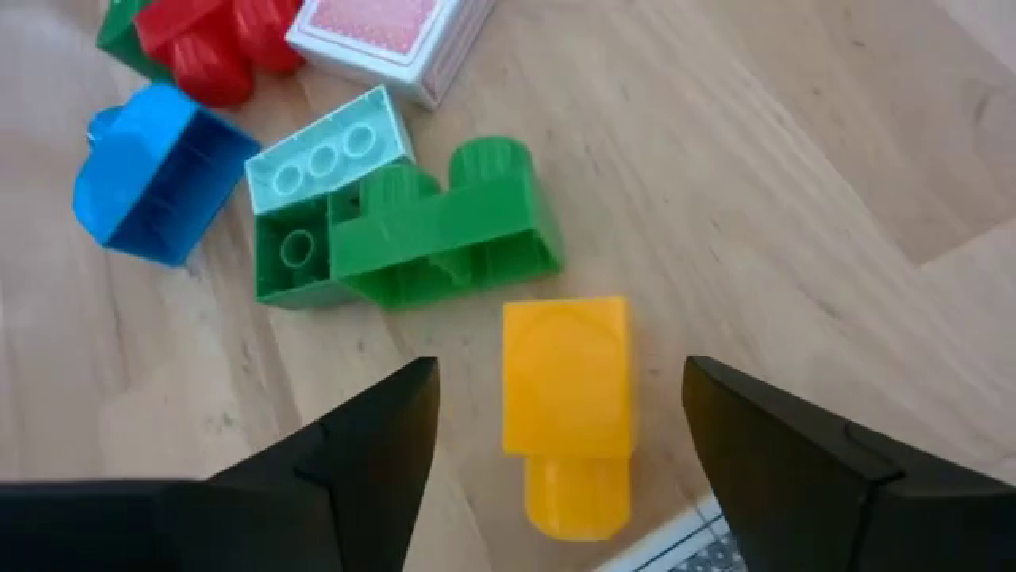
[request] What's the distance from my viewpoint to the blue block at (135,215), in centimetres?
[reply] about 20.1 cm
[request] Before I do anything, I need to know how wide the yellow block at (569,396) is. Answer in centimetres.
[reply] about 3.0 cm
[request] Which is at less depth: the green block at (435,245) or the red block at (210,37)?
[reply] the green block
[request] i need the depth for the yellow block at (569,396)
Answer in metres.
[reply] about 0.120 m
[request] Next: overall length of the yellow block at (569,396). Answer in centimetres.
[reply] about 5.6 cm
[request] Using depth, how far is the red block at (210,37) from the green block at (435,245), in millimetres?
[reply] about 146 mm
